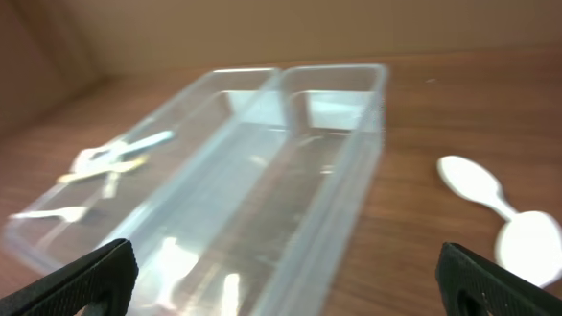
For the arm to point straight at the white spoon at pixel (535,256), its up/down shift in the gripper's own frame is 105 mm down.
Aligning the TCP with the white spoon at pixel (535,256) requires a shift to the right.
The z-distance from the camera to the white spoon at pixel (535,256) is 233 mm.
